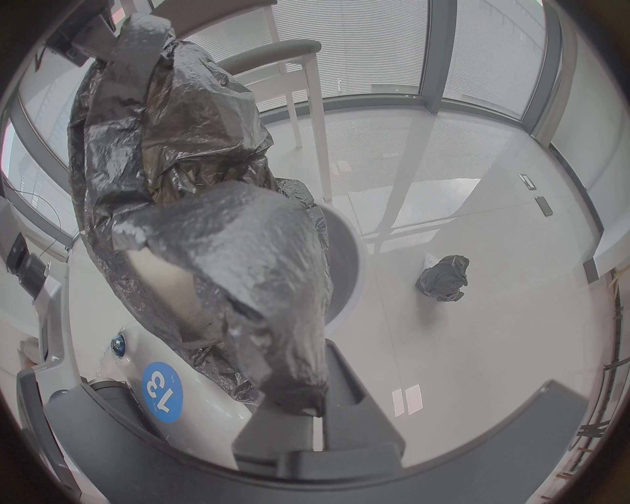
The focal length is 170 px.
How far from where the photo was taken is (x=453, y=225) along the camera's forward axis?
46.0cm

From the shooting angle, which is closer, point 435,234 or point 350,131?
point 435,234

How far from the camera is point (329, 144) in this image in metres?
0.698

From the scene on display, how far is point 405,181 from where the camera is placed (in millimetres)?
556

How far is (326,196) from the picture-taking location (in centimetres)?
54.2

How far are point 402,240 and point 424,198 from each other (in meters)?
0.207

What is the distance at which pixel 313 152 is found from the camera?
2.262 ft

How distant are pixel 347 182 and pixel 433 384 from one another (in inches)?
26.38

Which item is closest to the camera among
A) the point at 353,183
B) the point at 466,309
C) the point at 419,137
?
the point at 466,309

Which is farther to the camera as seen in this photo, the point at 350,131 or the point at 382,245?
the point at 350,131

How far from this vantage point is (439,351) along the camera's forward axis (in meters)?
0.329

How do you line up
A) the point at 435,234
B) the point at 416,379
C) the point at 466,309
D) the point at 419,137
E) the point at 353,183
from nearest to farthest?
the point at 416,379 → the point at 466,309 → the point at 435,234 → the point at 353,183 → the point at 419,137

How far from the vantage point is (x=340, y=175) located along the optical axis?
60.7cm

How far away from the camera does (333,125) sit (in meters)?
0.771

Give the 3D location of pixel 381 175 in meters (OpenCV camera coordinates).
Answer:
(0.254, -0.290, 0.582)

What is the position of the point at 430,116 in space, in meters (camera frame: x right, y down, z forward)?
(0.737, -0.864, 0.763)

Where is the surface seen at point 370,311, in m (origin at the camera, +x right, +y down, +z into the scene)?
(0.140, 0.149, 0.402)

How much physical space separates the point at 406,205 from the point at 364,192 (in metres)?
0.148

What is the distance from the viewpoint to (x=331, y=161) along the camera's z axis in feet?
2.119

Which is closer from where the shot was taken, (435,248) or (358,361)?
(358,361)

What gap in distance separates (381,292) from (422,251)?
181 millimetres

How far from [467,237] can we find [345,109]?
3.203ft

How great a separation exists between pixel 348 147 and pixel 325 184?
0.334 meters
